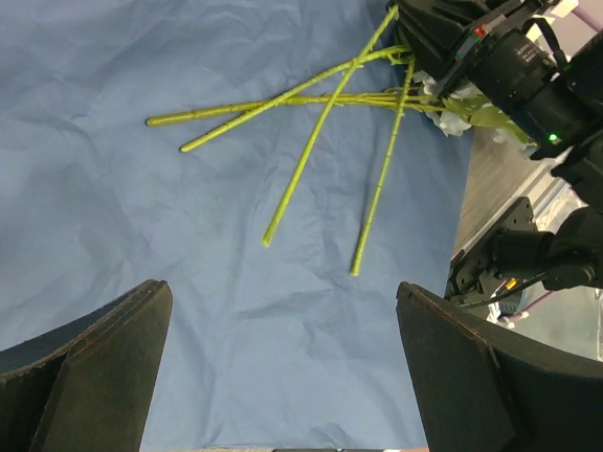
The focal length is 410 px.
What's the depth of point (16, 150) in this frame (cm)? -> 23.6
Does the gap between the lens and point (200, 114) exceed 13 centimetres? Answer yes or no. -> Yes.
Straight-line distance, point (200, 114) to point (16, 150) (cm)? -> 12.1
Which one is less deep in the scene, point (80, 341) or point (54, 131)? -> point (80, 341)
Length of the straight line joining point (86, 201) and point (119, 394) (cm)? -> 19.3
